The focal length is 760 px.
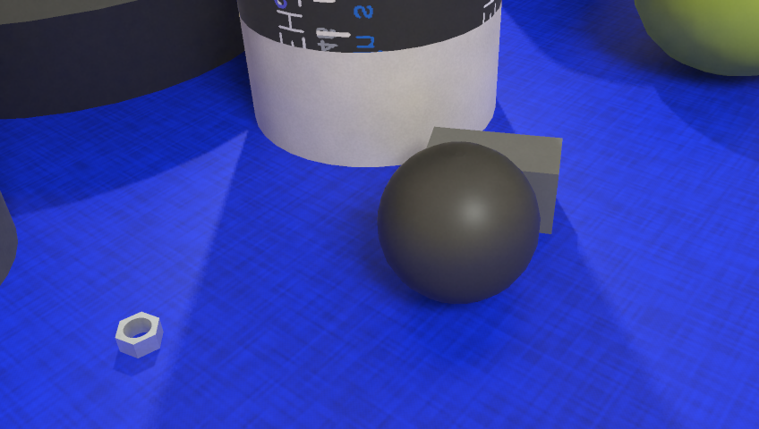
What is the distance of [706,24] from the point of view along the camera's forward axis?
0.252 meters

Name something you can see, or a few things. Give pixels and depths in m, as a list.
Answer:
- nut (136,328): 0.187 m

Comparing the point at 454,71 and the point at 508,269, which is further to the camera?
the point at 454,71

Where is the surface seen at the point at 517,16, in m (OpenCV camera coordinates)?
(0.061, -0.088, 0.336)

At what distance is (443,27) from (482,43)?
2.1 centimetres

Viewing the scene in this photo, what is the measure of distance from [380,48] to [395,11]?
0.012m

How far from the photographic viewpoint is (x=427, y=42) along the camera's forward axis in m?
0.221

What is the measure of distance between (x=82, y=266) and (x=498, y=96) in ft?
0.507

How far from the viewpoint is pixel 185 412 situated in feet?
0.551

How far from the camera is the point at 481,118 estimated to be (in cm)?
25.5

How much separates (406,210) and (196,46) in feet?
0.488

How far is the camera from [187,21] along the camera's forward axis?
0.882ft

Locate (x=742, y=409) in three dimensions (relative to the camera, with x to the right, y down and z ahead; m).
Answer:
(0.078, 0.042, 0.163)

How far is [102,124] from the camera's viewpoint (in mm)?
273

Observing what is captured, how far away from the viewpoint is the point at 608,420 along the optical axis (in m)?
0.162

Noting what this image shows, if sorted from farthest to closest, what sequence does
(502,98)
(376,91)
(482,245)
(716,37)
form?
(502,98) → (716,37) → (376,91) → (482,245)

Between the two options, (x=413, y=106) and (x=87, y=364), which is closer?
(x=87, y=364)

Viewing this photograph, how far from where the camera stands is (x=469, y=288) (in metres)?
0.173
